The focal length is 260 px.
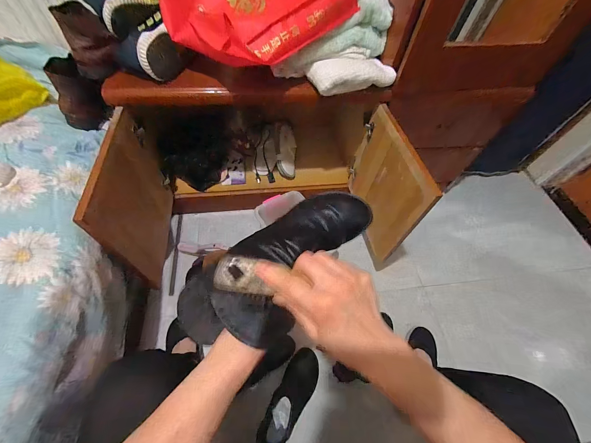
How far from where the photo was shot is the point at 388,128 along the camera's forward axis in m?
0.671

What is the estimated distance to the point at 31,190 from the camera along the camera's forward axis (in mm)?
513

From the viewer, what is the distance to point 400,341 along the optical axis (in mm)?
262

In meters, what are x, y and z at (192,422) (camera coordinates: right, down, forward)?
(-0.105, 0.204, 0.260)

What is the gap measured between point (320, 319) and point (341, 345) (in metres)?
0.034

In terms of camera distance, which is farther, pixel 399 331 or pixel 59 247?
pixel 399 331

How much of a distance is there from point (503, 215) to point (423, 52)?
2.417 ft

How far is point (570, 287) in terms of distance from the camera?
959mm

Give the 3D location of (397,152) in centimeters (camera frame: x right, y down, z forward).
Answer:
(25.7, -17.5, 65.2)

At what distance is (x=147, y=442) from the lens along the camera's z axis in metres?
0.251

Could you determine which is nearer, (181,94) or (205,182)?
(181,94)

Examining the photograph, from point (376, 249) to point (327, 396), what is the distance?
461 mm

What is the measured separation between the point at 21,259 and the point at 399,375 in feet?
2.068

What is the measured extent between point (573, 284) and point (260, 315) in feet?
4.148

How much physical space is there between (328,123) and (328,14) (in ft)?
1.544

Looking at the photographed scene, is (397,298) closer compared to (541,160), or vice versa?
(397,298)

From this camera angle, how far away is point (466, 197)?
1.132 m

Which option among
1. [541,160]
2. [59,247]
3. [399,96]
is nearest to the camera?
[59,247]

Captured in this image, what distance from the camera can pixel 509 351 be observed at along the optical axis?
0.836 meters

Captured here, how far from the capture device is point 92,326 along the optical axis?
502 mm

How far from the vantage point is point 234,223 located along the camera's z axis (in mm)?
1010

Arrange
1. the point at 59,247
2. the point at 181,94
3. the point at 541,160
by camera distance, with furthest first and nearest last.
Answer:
1. the point at 541,160
2. the point at 181,94
3. the point at 59,247

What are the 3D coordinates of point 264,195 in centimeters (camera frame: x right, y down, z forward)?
(-12.0, -10.2, 99.6)
